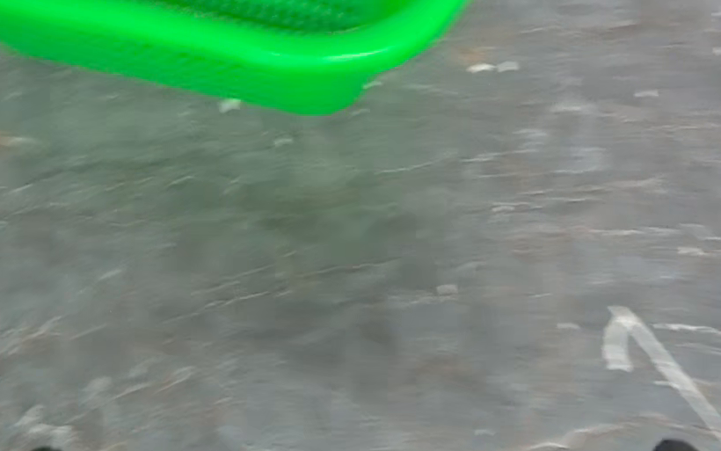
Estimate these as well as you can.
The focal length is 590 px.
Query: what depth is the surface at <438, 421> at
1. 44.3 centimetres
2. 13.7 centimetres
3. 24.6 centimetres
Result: 3. 24.6 centimetres
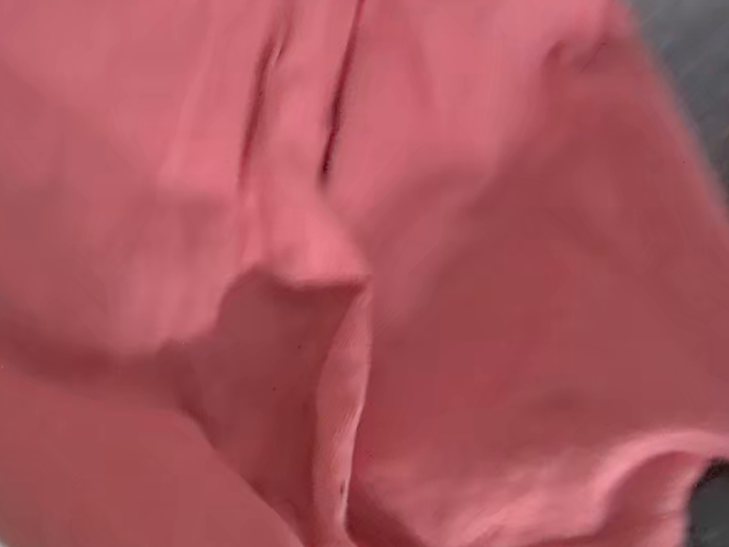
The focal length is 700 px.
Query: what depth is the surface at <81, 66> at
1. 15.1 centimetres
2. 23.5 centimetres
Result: 1. 15.1 centimetres
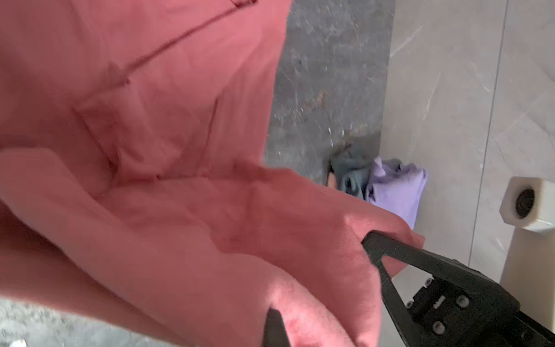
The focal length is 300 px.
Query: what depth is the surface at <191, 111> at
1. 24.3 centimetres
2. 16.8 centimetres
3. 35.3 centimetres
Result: 1. 24.3 centimetres
